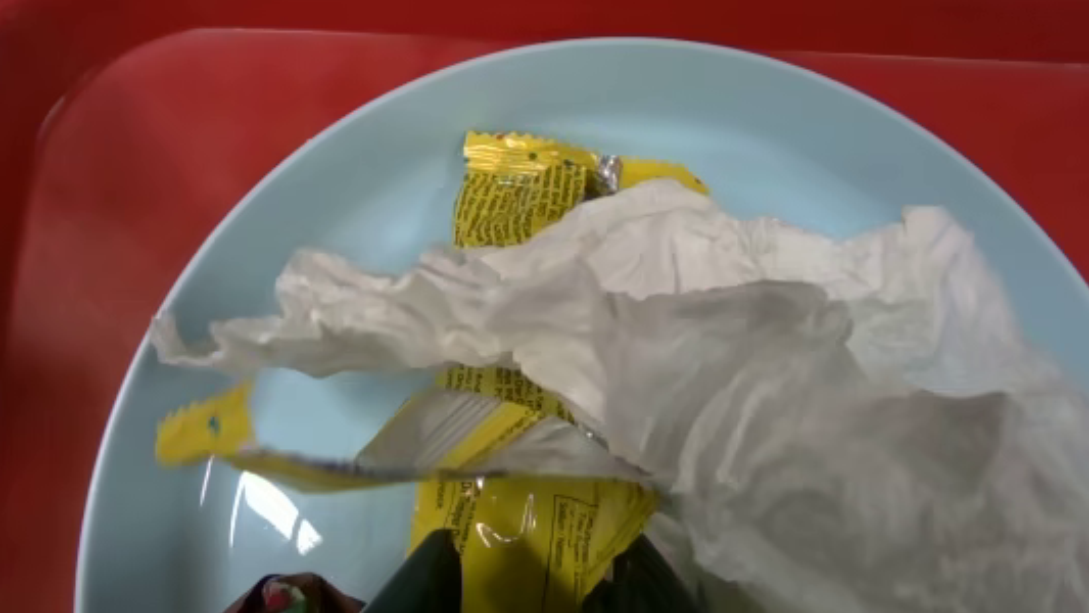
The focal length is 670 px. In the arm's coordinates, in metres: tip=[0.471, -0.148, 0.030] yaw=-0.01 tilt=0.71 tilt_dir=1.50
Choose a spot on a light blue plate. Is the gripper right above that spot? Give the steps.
Light blue plate: at (808, 156)
Spot straight below the gripper: (534, 560)
Error right in the picture ≈ 0.056 m
Error up in the picture ≈ 0.078 m
Picture right, in the arm's axes = (cos(yaw), sin(yaw)) = (cos(-0.01), sin(-0.01)) = (1.000, -0.010)
Picture up, in the arm's axes = (-sin(yaw), cos(yaw)) = (0.010, 1.000)
Move = error right × picture right + error up × picture up = 0.056 × (1.000, -0.010) + 0.078 × (0.010, 1.000) = (0.057, 0.077) m
Target = tip + move = (0.471, -0.148) + (0.057, 0.077) = (0.528, -0.071) m
Distance to move = √(0.057² + 0.077²) = 0.096 m
Lined up (within 0.02 m)? 0.096 ≥ 0.02, so no
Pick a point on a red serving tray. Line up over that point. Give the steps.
Red serving tray: at (103, 119)
Spot straight below the gripper: (534, 560)
Error right in the picture ≈ -0.094 m
Error up in the picture ≈ 0.089 m
Picture right, in the arm's axes = (cos(yaw), sin(yaw)) = (cos(-0.01), sin(-0.01)) = (1.000, -0.010)
Picture up, in the arm's axes = (-sin(yaw), cos(yaw)) = (0.010, 1.000)
Move = error right × picture right + error up × picture up = -0.094 × (1.000, -0.010) + 0.089 × (0.010, 1.000) = (-0.093, 0.090) m
Target = tip + move = (0.471, -0.148) + (-0.093, 0.090) = (0.378, -0.058) m
Distance to move = √((-0.093)² + 0.090²) = 0.129 m
Lined up before the move (within 0.02 m)? 0.129 ≥ 0.02, so no
